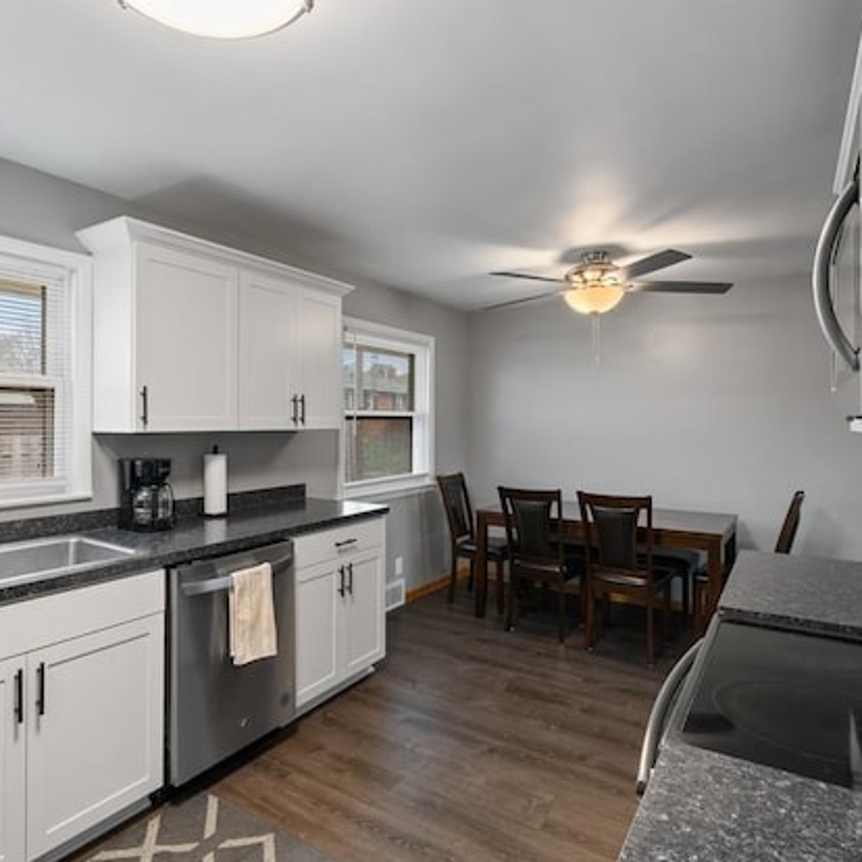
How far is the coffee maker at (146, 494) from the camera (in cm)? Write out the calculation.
Edges: (146, 457), (146, 530)
Real size ≈ 32.4 cm
Size in the image = 530 - 457 = 73 px
Focal length ≈ 600 px
Depth = focal length · real size / size in the image = 600 · 32.4 / 73 = 266.3 cm
